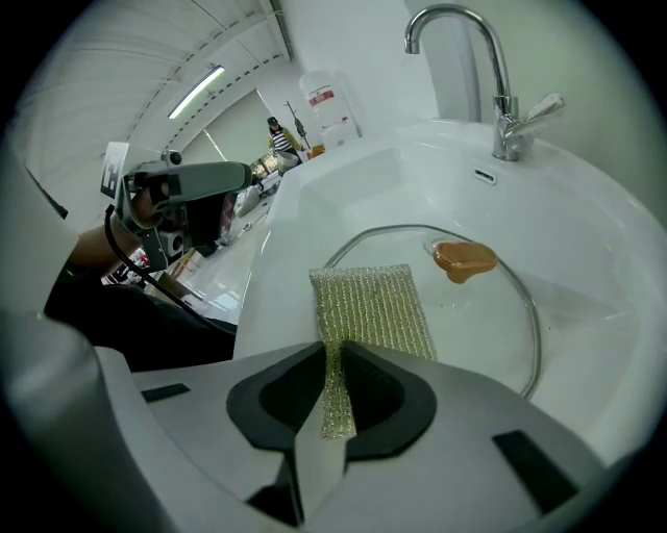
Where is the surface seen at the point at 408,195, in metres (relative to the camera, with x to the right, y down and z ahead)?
(0.209, -0.200, 0.405)

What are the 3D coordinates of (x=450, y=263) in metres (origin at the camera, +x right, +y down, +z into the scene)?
(0.109, -0.001, 0.129)

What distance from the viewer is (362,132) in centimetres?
104.9

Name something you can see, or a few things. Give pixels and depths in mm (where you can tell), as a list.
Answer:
- pot lid [489,312]
- orange-brown knob [463,258]: 128 mm
- chrome tap [501,94]

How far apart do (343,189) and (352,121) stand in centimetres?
112.2

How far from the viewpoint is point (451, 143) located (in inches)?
10.04

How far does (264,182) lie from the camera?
399.4 centimetres

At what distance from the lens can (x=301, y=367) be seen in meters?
0.076

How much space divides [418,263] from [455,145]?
0.927 feet

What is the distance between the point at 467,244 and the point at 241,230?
11.985ft

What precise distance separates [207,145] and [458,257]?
5757 mm

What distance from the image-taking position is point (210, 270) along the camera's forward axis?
253.9 cm

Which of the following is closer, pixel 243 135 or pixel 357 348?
pixel 357 348

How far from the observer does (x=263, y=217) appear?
298.0 centimetres

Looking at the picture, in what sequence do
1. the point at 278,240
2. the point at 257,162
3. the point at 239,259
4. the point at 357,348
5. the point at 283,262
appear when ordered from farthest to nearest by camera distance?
the point at 257,162
the point at 239,259
the point at 278,240
the point at 283,262
the point at 357,348

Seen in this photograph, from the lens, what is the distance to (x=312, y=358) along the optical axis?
0.086 m

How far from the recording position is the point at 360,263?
0.339 meters

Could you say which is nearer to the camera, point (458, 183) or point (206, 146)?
point (458, 183)
